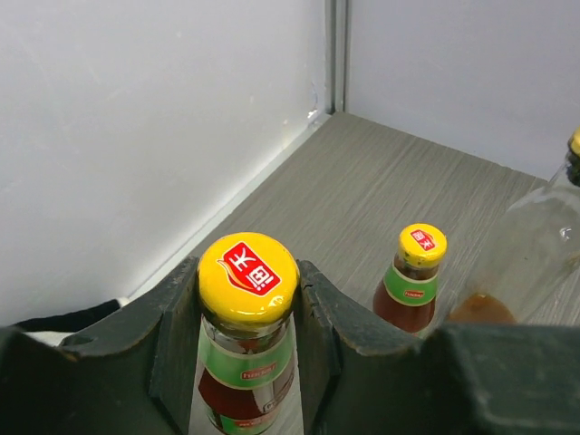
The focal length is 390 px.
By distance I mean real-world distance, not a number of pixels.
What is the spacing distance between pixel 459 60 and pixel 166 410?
603 millimetres

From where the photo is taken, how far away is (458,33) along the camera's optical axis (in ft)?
1.765

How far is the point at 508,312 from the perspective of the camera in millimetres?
358

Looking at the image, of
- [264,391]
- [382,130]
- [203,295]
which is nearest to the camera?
[203,295]

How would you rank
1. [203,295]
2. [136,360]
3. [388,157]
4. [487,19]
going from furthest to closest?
[388,157], [487,19], [203,295], [136,360]

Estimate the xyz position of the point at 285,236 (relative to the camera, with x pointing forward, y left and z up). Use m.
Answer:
(0.539, 0.007, -0.027)

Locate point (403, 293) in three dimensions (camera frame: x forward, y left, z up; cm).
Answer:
(32.1, -8.9, -6.0)

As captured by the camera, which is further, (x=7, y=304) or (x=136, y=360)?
(x=7, y=304)

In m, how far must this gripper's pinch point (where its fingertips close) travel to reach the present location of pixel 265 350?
0.031

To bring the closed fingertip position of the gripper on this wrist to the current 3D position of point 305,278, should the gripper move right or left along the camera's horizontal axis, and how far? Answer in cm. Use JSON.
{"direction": "right", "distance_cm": 2.1}

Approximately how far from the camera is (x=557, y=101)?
0.522 meters

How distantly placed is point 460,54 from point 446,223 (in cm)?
23.1

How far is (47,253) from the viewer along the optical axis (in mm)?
385

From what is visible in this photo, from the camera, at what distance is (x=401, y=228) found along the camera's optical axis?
535mm

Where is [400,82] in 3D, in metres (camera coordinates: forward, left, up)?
(0.637, -0.172, 0.214)

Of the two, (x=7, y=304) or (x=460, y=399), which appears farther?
(x=7, y=304)

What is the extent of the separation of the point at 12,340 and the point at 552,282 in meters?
0.351

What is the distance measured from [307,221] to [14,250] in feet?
1.161

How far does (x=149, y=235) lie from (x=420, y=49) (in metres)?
0.464

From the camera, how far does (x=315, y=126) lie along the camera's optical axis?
698 millimetres

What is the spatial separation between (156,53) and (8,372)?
1.390 ft

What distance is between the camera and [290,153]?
0.652m

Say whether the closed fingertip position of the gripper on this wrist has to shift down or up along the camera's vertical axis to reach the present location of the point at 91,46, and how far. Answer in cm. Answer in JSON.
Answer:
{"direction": "up", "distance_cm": 17.4}

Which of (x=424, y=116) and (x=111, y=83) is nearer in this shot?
(x=111, y=83)

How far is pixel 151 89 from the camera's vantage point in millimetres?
410

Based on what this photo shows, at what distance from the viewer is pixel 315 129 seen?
69.2 cm

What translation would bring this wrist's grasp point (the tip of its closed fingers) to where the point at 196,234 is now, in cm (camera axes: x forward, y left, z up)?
(40.9, 11.9, -0.5)
